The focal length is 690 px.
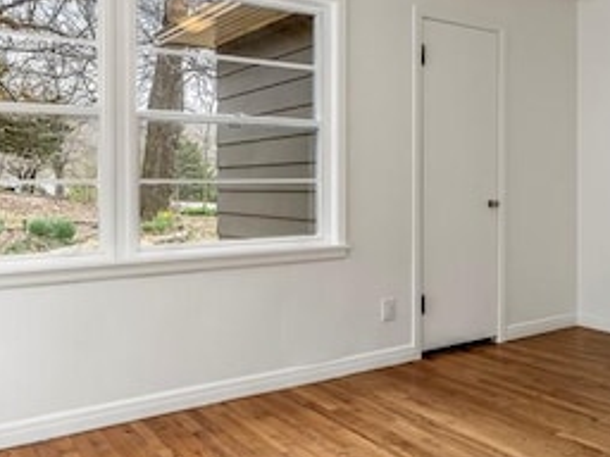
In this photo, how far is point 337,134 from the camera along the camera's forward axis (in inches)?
149

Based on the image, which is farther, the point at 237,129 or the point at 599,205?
the point at 599,205

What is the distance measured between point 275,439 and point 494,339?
192 cm

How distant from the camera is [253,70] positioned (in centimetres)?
368

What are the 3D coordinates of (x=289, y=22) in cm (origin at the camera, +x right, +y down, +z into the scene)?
(-7, -113, 378)

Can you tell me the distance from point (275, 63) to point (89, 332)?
1.57 metres

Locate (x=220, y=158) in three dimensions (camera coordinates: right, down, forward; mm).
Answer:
(-394, -367, 3659)

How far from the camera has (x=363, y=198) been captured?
3.91 m

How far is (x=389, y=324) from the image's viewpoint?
4074 mm

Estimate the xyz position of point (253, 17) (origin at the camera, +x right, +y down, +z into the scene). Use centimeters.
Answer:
(-25, -111, 368)

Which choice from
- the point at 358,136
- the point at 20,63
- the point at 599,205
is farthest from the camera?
the point at 599,205

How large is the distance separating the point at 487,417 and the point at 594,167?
7.50 ft

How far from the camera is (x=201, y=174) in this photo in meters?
3.63

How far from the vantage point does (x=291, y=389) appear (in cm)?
375

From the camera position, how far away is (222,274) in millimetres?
3605

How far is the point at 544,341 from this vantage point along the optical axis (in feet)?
14.5

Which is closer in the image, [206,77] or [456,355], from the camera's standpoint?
[206,77]

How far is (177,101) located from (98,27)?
1.53 ft

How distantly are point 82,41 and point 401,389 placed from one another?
2257 mm

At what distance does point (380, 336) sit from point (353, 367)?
234mm

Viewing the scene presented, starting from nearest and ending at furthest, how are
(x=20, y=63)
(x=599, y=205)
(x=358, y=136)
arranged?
(x=20, y=63)
(x=358, y=136)
(x=599, y=205)

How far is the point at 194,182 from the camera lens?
3.61 metres

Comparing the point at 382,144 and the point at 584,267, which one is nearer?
the point at 382,144
